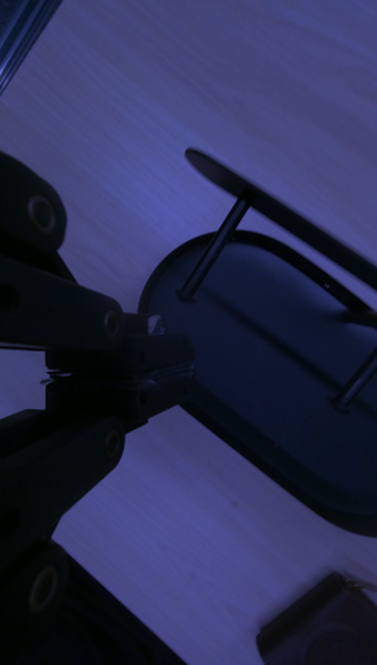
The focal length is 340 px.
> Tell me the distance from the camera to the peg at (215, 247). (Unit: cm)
That's 11.9 centimeters.
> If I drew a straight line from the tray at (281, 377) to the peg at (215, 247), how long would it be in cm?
I get 19.8 centimeters.
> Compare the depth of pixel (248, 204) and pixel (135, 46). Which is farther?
Farther: pixel (135, 46)
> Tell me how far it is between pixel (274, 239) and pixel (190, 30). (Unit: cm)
Best guess: 19.1 centimeters.
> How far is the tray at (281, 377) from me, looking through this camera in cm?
Roughly 29.2 centimeters from the viewpoint.
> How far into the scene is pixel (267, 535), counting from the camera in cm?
30.4 centimeters from the camera.
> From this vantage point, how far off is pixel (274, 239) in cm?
27.6 centimeters, roughly.
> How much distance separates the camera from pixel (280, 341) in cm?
Estimated at 29.0 centimeters.
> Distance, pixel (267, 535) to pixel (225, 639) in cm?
I get 11.1 centimeters.
